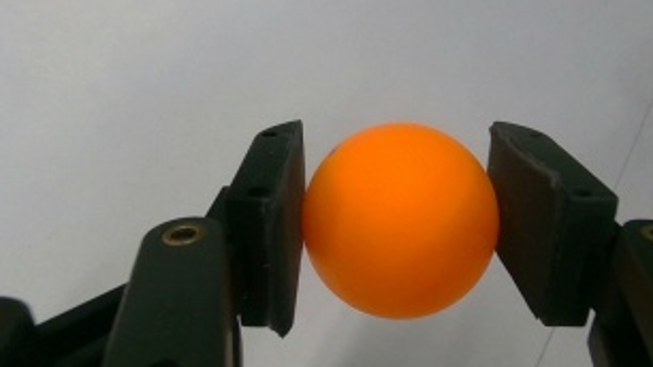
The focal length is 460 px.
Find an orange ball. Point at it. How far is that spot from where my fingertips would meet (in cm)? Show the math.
Where the fingertips would meet: at (387, 180), depth ≈ 10.8 cm
Orange ball: at (400, 199), depth ≈ 9.2 cm
Forward = object depth − fingertip depth = 9.2 − 10.8 = -1.6 cm
Right of the fingertips ≈ 0.2 cm
Down from the fingertips ≈ 0.4 cm
Straight-line distance = √(forward² + right² + down²) = √((-1.6)² + 0.2² + 0.4²) = 1.7 cm
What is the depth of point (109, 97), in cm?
20.7
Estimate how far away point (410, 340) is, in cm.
16.9
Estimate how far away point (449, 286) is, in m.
0.09
